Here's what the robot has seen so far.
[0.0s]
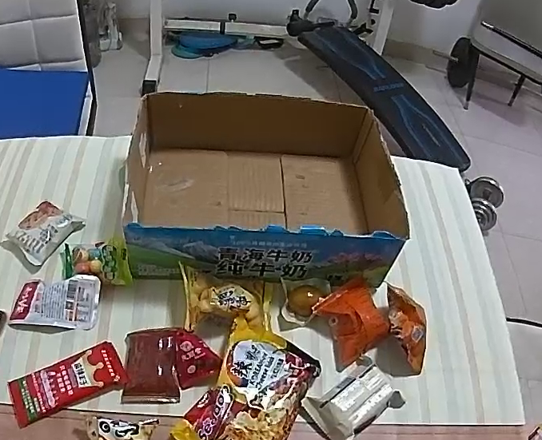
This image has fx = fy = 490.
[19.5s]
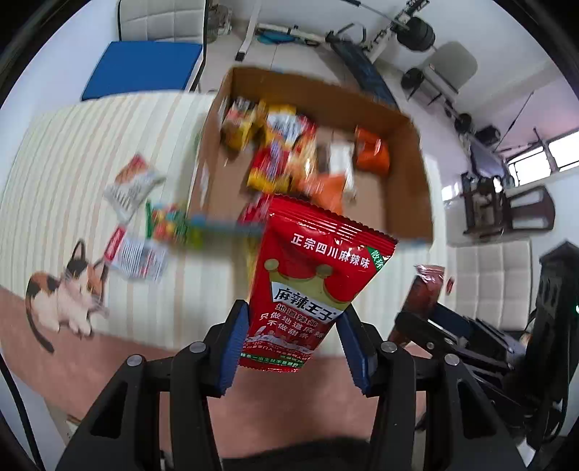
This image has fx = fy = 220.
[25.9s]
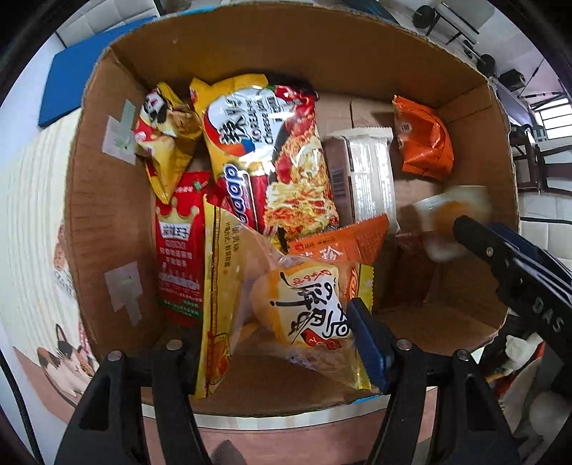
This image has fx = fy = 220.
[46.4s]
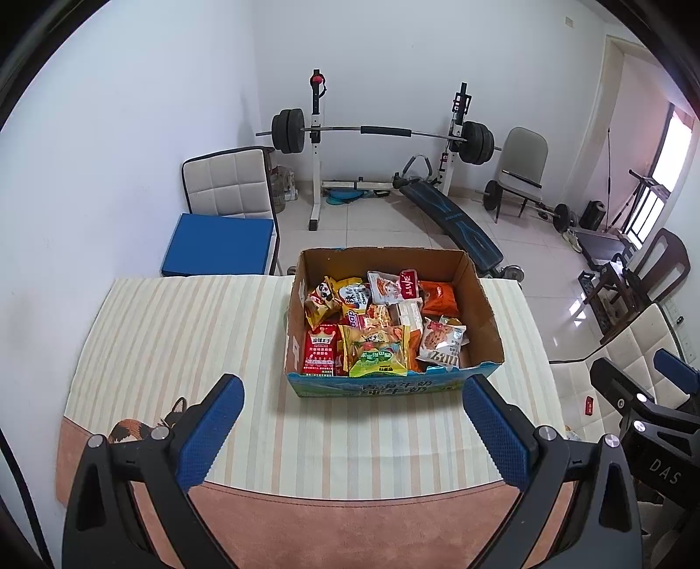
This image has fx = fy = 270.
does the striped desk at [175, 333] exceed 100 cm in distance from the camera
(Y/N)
N

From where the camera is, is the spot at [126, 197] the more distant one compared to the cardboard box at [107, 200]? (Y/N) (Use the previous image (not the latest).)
Y

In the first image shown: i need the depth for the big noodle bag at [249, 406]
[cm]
Approximately 46.9 cm.

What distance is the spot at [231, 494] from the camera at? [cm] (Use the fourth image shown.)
30.8 cm or so.

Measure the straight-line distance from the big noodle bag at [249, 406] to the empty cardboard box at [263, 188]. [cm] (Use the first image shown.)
That's roughly 33.3 cm.

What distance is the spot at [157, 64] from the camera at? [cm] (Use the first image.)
About 205.2 cm.

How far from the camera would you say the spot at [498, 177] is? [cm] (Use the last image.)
I'd estimate 172.6 cm.

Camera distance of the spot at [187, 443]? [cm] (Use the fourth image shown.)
Estimated at 6.3 cm.

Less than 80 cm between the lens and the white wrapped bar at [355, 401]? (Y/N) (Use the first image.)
Y

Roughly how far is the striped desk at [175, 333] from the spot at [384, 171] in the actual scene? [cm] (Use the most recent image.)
About 190.9 cm.

